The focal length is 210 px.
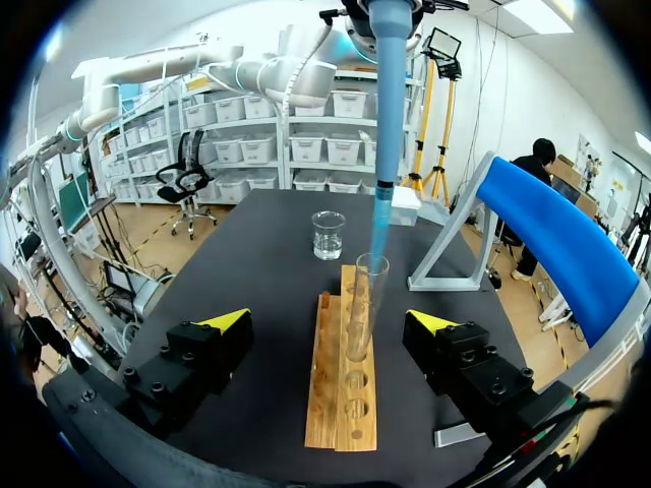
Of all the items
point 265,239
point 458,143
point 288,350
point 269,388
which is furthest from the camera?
point 458,143

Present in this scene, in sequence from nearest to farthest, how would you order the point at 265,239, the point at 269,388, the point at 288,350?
1. the point at 269,388
2. the point at 288,350
3. the point at 265,239

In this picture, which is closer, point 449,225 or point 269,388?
point 269,388

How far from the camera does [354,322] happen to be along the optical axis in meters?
0.155

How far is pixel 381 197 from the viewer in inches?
3.76

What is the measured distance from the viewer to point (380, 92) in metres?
0.068

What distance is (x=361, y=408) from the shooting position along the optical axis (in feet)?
0.477

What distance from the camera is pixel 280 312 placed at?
329 millimetres

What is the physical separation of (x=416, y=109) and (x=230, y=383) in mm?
2158

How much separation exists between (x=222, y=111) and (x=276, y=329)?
2.052m

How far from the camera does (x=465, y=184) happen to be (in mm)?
2168

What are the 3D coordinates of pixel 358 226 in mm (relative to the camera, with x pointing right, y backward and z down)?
(75, -557, -29)

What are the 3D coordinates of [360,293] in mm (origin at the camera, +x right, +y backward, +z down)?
(20, -134, 36)

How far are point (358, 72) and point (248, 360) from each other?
72.58 inches

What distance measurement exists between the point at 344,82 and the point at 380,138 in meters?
2.209

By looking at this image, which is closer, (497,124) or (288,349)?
(288,349)

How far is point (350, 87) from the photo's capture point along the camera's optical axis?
5.719 feet

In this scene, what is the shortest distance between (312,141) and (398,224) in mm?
1413

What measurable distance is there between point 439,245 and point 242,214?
523mm

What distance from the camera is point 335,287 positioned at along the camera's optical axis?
38.1cm

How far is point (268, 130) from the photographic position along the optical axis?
204.8cm

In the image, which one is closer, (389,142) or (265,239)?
(389,142)

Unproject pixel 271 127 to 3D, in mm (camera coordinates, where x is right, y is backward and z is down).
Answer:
(-629, -2027, -1175)
